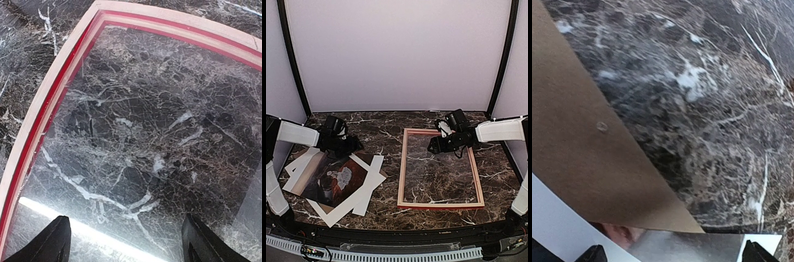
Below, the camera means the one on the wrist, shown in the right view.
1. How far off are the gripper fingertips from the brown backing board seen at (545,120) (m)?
0.090 m
